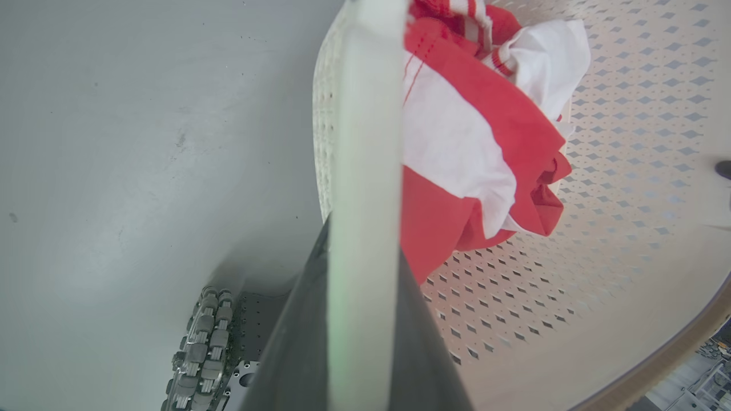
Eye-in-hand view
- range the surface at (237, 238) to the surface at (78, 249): 22.0 centimeters
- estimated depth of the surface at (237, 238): 45.6 centimeters
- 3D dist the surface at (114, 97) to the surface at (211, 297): 29.0 centimeters
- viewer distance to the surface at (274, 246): 47.6 centimeters
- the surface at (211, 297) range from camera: 36.8 centimeters
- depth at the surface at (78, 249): 39.0 centimeters
